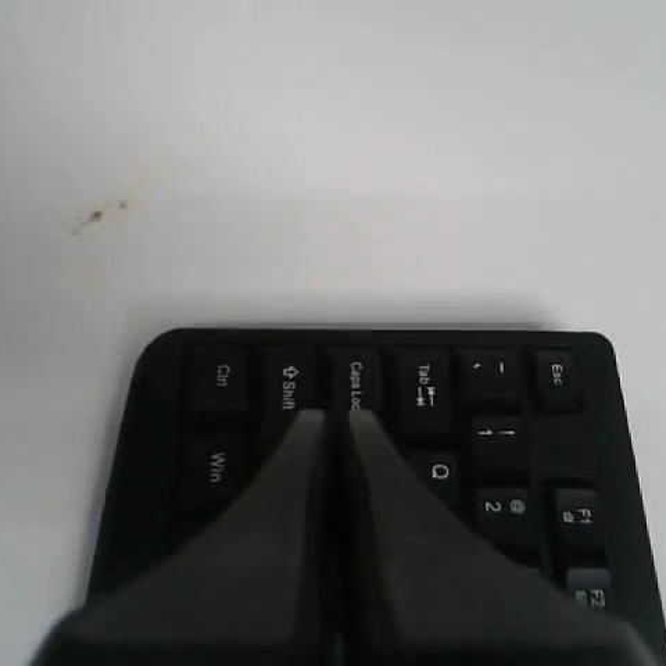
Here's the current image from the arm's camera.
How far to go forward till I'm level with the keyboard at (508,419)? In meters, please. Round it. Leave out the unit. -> 0.06
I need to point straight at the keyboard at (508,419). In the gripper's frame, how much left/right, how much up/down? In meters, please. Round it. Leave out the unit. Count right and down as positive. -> (0.05, 0.02)
